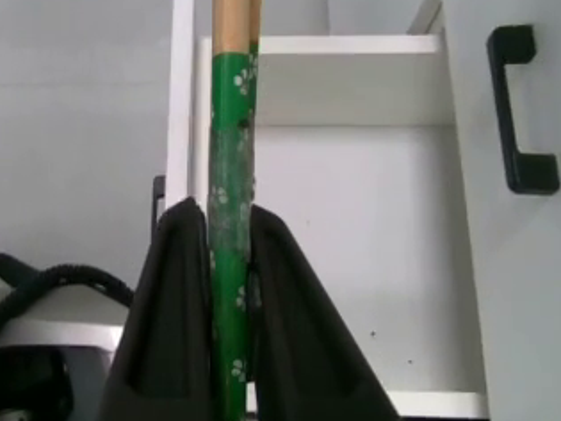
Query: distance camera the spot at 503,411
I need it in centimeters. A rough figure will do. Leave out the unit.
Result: 43
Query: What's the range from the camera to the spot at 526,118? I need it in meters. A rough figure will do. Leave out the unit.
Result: 0.41
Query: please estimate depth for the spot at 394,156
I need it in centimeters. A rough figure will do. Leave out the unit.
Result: 63
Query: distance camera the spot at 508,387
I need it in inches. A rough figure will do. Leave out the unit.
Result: 17
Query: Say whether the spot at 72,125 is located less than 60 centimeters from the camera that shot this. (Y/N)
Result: N
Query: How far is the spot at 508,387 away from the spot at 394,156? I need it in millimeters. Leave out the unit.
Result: 277
